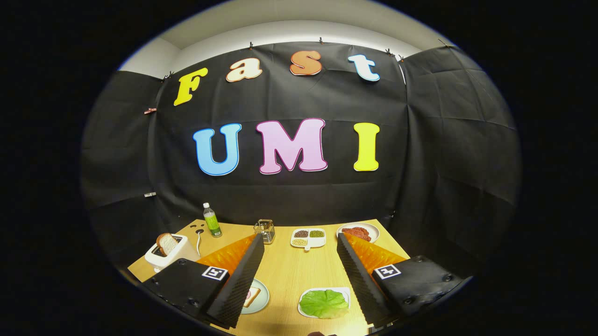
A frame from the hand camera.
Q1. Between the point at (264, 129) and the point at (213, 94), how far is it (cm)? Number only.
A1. 49.3

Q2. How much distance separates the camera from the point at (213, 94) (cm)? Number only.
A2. 73.4

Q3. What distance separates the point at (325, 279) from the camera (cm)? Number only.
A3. 38.5

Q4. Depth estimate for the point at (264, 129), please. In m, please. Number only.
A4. 0.781

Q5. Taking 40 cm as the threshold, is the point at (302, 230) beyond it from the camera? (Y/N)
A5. Y

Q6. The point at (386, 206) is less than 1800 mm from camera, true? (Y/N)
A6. Y

